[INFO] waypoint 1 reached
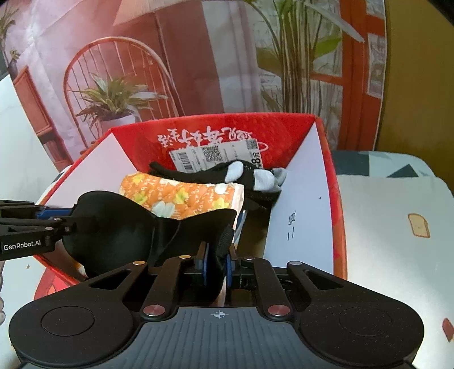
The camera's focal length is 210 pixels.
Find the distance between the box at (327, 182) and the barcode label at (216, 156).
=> 170 mm.
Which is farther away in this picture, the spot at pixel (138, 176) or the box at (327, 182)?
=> The spot at pixel (138, 176).
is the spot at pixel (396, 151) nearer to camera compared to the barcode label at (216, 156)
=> No.
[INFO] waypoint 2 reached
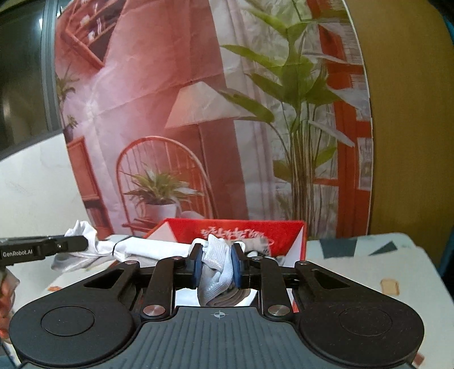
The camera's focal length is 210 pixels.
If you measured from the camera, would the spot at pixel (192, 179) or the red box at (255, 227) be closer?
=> The red box at (255, 227).
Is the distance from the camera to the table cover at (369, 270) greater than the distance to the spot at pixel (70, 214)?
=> No.
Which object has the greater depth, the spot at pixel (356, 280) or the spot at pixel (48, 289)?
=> The spot at pixel (48, 289).
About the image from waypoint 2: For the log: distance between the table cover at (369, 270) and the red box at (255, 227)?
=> 276 mm.
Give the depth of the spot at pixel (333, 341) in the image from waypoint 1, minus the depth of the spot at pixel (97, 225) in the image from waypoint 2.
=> -975 mm.
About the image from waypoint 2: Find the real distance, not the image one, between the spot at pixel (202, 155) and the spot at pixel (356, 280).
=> 547 mm.
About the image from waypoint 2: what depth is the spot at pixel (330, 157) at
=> 522 mm.
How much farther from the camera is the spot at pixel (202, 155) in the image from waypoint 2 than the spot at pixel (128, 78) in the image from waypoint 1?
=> 190 mm.
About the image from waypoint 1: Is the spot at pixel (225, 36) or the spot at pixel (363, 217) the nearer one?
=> The spot at pixel (363, 217).
